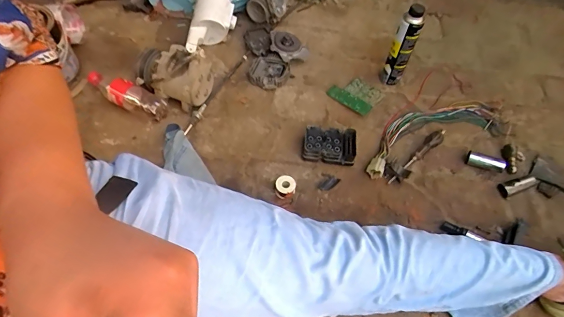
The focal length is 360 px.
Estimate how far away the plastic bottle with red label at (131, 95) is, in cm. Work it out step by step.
Opposite edges: (87, 75), (166, 114)
Real size ≈ 22.0 cm
Apparent size = √((166 − 87)² + (114 − 75)²) = 88 px
Distance = focal length × real size / apparent size = 360 × 22.0 / 88 = 90.0 cm
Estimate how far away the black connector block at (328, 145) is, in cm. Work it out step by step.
Opposite edges: (302, 146), (356, 145)
Real size ≈ 12.6 cm
Apparent size = √((356 − 302)² + (146 − 145)²) = 54 px
Distance = focal length × real size / apparent size = 360 × 12.6 / 54 = 84.0 cm
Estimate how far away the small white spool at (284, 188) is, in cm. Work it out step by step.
Opposite edges: (285, 175), (285, 198)
Real size ≈ 5.2 cm
Apparent size = 198 − 175 = 23 px
Distance = focal length × real size / apparent size = 360 × 5.2 / 23 = 81.4 cm
